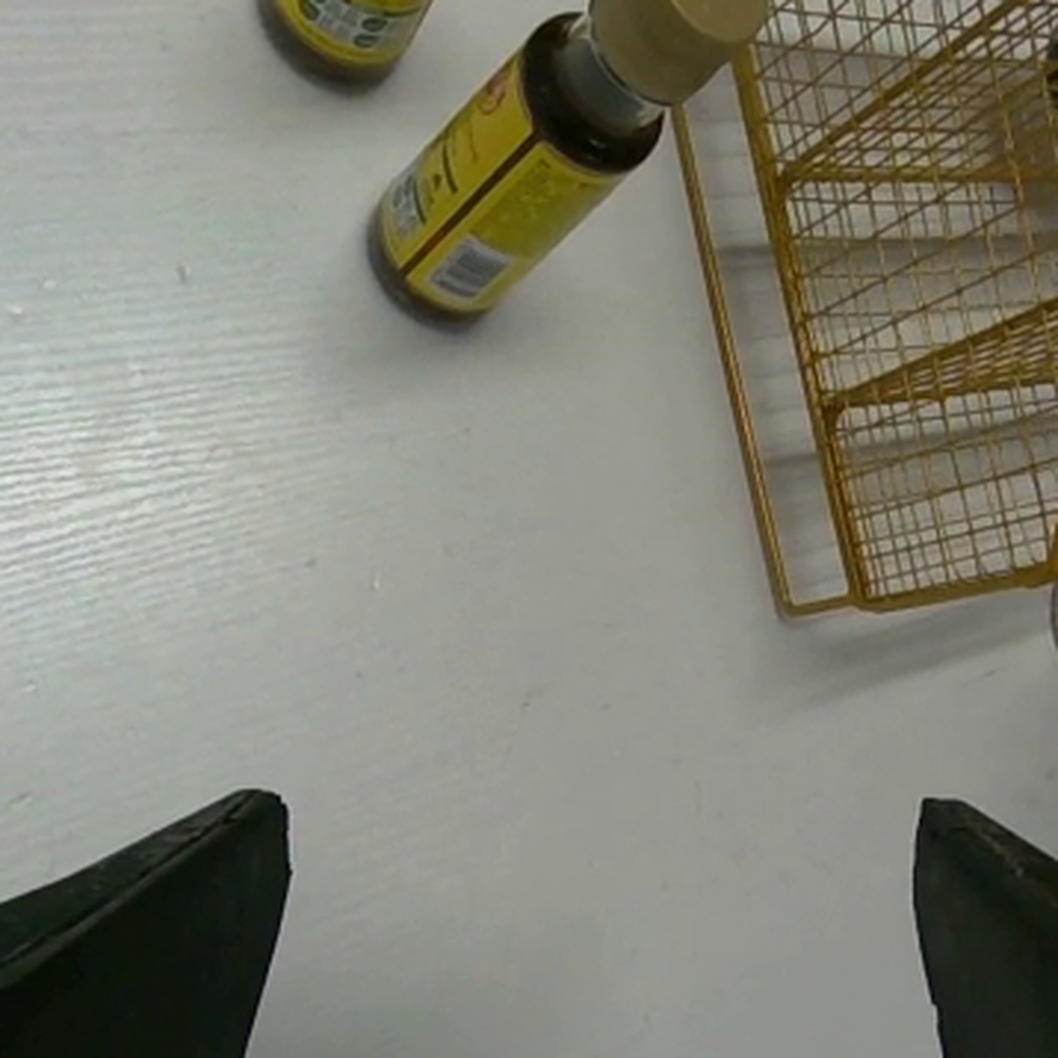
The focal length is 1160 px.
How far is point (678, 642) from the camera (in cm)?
39.2
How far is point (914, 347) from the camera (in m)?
0.459
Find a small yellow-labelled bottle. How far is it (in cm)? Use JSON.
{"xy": [562, 122], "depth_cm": 25.7}
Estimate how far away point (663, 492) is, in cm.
39.2
